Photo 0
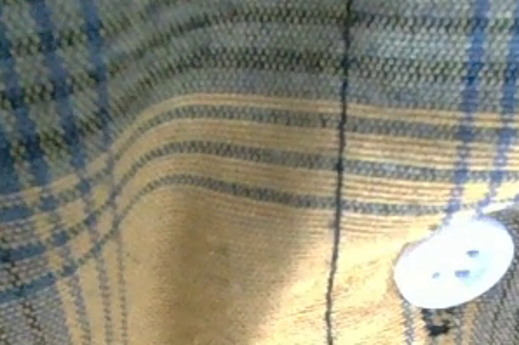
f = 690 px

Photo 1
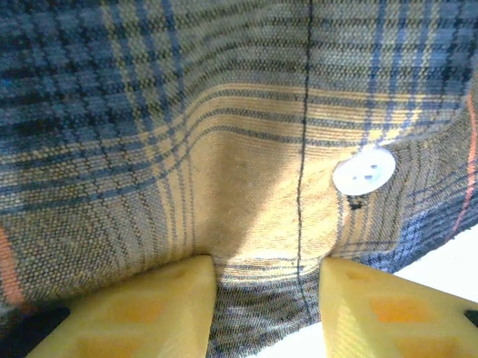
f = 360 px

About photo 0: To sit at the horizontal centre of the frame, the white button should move left.
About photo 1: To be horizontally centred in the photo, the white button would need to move left.
